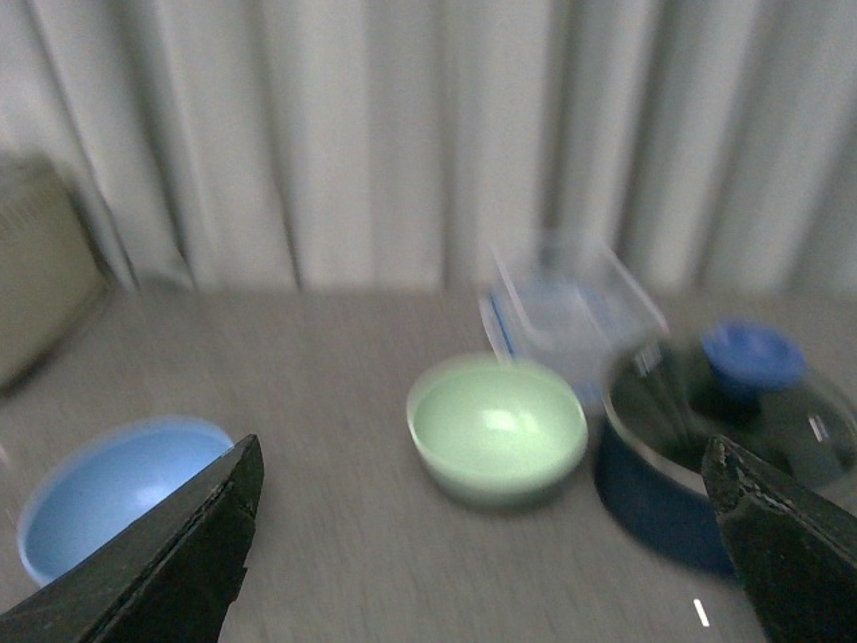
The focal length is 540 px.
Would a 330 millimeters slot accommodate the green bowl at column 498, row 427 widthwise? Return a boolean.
True
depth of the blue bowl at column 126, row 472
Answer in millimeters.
407
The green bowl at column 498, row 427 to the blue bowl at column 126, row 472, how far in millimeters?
296
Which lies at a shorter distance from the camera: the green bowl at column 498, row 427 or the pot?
pot
